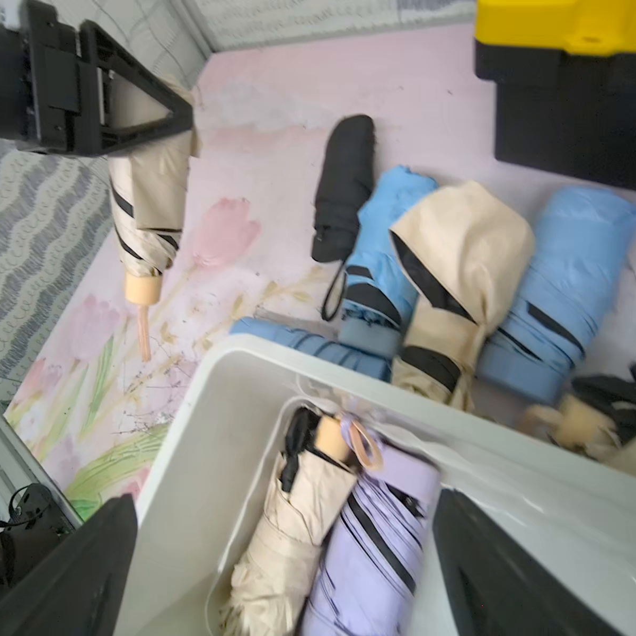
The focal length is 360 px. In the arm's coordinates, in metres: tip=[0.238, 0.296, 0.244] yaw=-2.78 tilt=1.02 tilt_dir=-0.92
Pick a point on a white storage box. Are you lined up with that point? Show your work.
White storage box: pixel (612, 562)
Going straight down, the gripper lands at: (397, 515)
Gap right in the image ≈ 0.123 m
Gap up in the image ≈ -0.023 m
Image right, in the arm's axes = (cos(yaw), sin(yaw)) = (cos(-2.78), sin(-2.78)) = (-0.935, -0.354)
Image up, in the arm's axes = (-sin(yaw), cos(yaw)) = (0.354, -0.935)
Move = gap right × image right + gap up × image up = 0.123 × (-0.935, -0.354) + (-0.023) × (0.354, -0.935) = (-0.123, -0.022) m
Goal = tip + move = (0.238, 0.296) + (-0.123, -0.022) = (0.115, 0.274) m
Distance to move = √((-0.123)² + (-0.022)²) = 0.125 m
Lined up (within 0.02 m)? 0.125 ≥ 0.02, so no
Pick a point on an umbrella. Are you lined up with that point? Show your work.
Umbrella: pixel (464, 239)
Going straight down, the gripper lands at: (397, 515)
Gap right in the image ≈ 0.075 m
Gap up in the image ≈ 0.150 m
Image right, in the arm's axes = (cos(yaw), sin(yaw)) = (cos(-2.78), sin(-2.78)) = (-0.935, -0.354)
Image up, in the arm's axes = (-sin(yaw), cos(yaw)) = (0.354, -0.935)
Move = gap right × image right + gap up × image up = 0.075 × (-0.935, -0.354) + 0.150 × (0.354, -0.935) = (-0.017, -0.167) m
Goal = tip + move = (0.238, 0.296) + (-0.017, -0.167) = (0.221, 0.129) m
Distance to move = √((-0.017)² + (-0.167)²) = 0.168 m
Lined up (within 0.02 m)? 0.168 ≥ 0.02, so no
